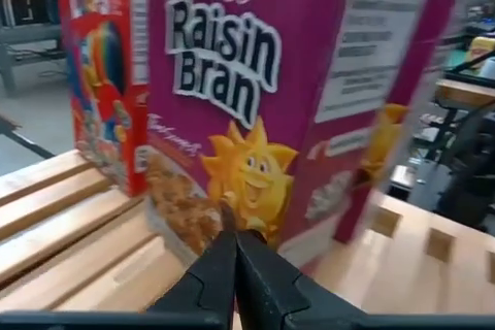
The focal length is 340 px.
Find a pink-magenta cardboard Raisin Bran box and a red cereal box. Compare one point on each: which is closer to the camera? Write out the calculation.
Pink-magenta cardboard Raisin Bran box: at (273, 70), depth ≈ 8.3 cm
Red cereal box: at (104, 24), depth ≈ 14.6 cm
Depths: 8.3 < 14.6
Answer: pink-magenta cardboard Raisin Bran box
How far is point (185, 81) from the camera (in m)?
0.108
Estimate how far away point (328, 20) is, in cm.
7.2
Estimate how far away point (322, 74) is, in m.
0.077
